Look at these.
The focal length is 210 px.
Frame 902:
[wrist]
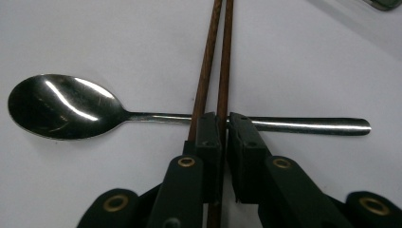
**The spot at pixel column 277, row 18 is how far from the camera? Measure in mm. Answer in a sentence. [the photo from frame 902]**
It's roughly 141 mm from the lens.

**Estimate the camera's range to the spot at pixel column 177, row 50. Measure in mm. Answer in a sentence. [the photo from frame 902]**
It's about 131 mm away.

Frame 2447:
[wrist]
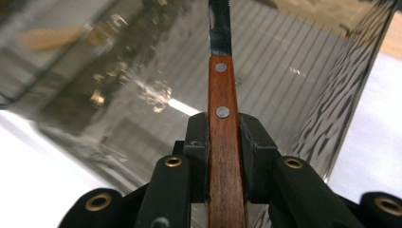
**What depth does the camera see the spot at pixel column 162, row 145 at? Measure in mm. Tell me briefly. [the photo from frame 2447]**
Depth: 189 mm.

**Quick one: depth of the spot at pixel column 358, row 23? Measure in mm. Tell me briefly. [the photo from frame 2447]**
About 219 mm.

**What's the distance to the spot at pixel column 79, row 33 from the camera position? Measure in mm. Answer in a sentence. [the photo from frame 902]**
The spot at pixel column 79, row 33 sits about 136 mm away.

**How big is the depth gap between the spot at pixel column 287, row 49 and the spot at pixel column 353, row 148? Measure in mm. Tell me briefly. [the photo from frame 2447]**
Roughly 41 mm farther from the camera.

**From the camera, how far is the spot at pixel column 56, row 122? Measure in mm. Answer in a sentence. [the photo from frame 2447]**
I'd estimate 198 mm.

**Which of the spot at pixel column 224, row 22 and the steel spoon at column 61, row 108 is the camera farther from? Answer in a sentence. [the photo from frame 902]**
The spot at pixel column 224, row 22 is farther.

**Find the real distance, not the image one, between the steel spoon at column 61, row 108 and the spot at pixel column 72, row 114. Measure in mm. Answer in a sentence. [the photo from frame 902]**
It comes to 6 mm.

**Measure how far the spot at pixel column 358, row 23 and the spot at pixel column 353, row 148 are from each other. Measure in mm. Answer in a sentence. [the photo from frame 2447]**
My estimate is 137 mm.

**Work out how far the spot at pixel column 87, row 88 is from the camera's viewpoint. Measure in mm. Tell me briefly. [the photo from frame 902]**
Depth: 112 mm.

